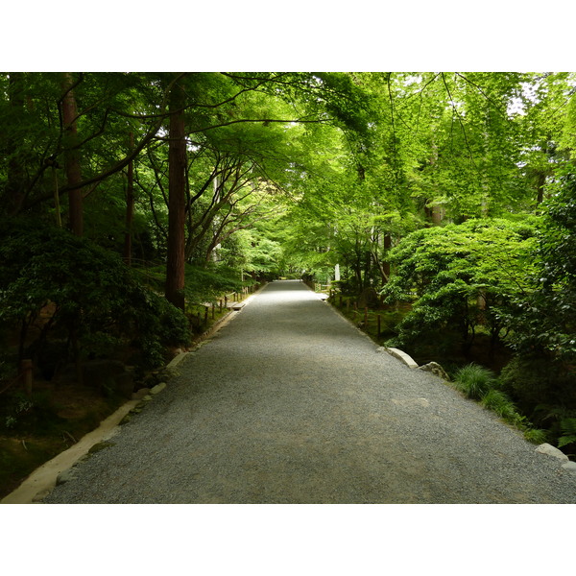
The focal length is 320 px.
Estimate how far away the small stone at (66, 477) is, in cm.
244.7
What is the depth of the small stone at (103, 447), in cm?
292.4
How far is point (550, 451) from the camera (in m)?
2.674
